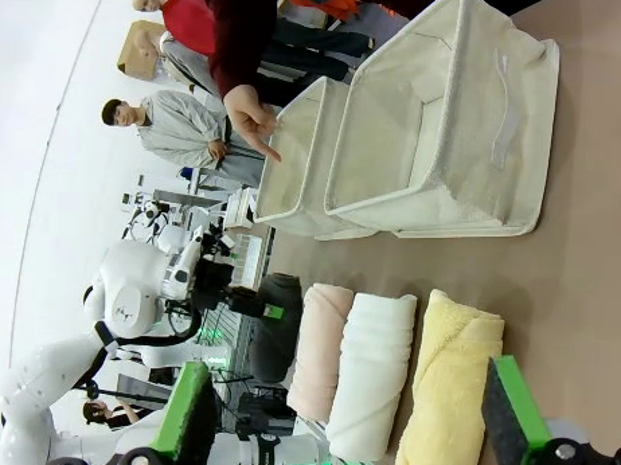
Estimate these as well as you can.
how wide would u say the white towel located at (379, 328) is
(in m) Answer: about 0.079 m
